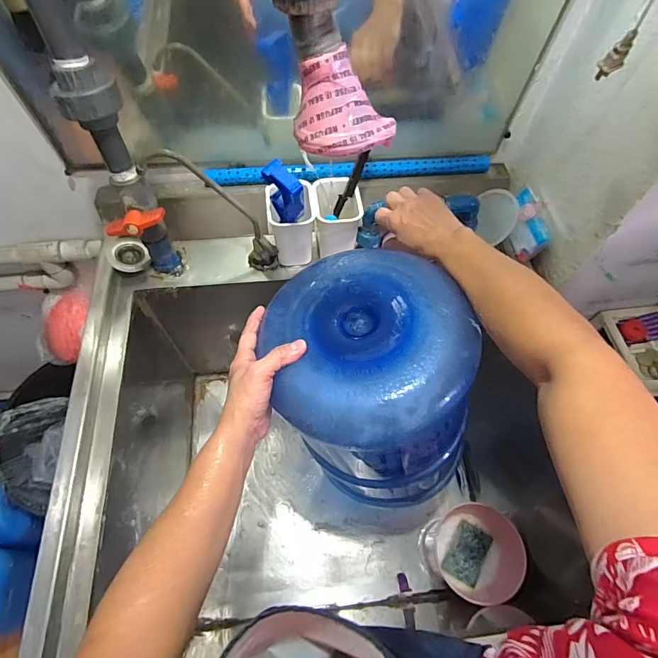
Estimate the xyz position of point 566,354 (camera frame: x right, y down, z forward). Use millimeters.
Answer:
(193, 20, 327)

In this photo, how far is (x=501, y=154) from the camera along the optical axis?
72.7 cm

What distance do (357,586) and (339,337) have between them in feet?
2.005

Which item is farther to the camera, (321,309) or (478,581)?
(478,581)

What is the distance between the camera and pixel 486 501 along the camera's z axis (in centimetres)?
87.2

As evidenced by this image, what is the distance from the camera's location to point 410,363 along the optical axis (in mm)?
402

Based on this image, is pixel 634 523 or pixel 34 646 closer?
pixel 634 523

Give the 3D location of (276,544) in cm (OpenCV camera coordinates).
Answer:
(-10.8, 44.1, 82.4)

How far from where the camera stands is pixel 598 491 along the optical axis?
255 millimetres

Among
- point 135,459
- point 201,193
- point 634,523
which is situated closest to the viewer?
point 634,523

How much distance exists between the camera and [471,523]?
2.455ft

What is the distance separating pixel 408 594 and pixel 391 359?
629 mm

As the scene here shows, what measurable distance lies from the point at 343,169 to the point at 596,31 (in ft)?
1.224

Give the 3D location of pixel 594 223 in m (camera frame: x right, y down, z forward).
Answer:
(0.370, -0.147, 0.562)

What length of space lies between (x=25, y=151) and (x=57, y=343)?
41.4 centimetres

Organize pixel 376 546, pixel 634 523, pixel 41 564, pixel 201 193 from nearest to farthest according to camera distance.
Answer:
pixel 634 523 → pixel 41 564 → pixel 201 193 → pixel 376 546

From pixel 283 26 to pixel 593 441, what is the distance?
893mm

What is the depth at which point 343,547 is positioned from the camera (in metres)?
0.827

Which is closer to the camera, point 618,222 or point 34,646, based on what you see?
point 34,646

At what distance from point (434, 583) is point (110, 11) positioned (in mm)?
1072

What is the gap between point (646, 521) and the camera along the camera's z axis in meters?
0.219

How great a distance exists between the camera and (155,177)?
674mm

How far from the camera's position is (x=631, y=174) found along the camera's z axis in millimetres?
494
